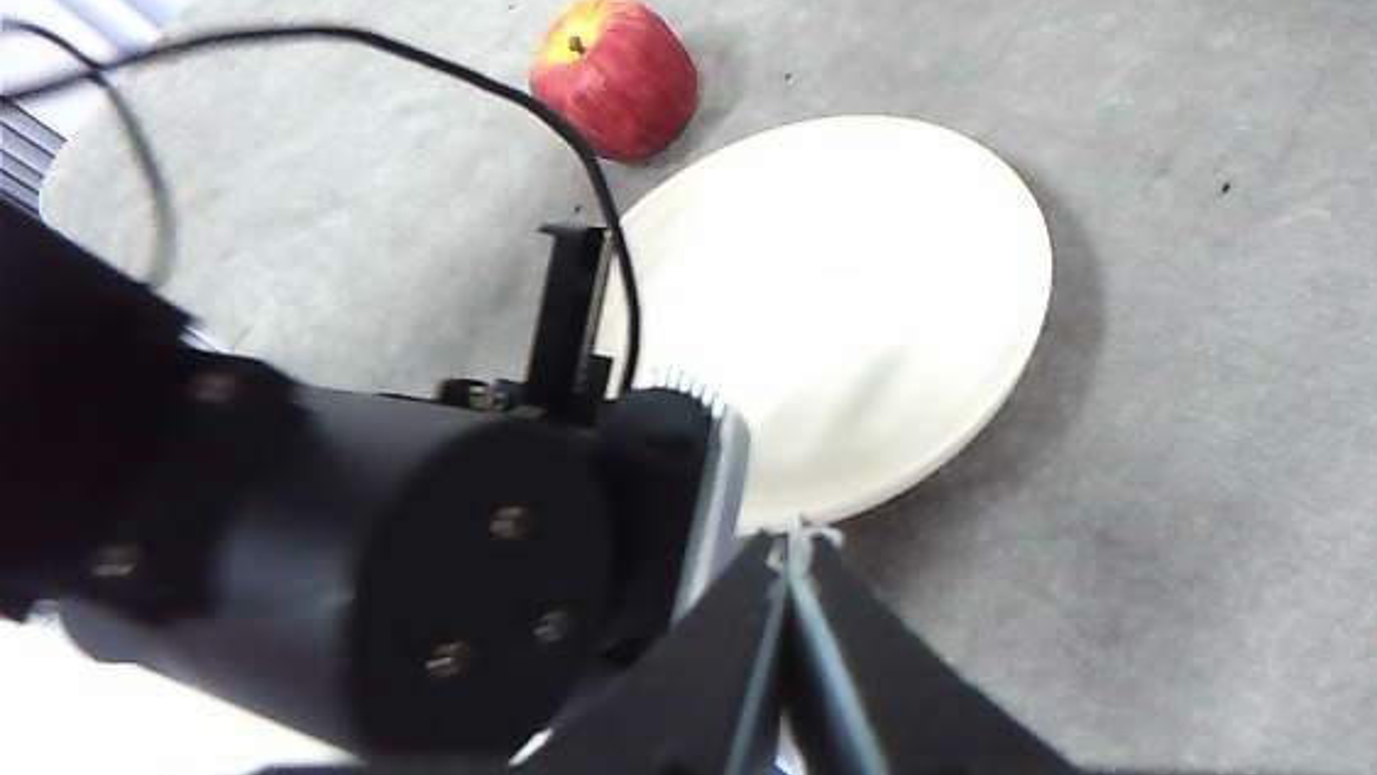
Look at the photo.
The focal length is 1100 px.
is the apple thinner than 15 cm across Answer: Yes
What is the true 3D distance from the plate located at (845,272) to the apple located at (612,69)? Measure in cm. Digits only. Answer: 14.3
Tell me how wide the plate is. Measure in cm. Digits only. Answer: 15.3
